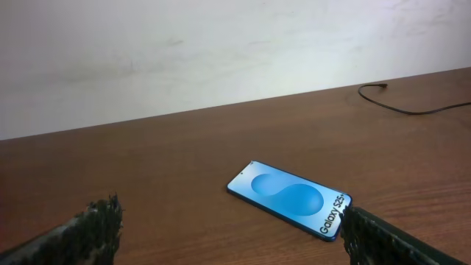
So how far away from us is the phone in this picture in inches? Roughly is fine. 12 in
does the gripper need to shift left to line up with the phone nope
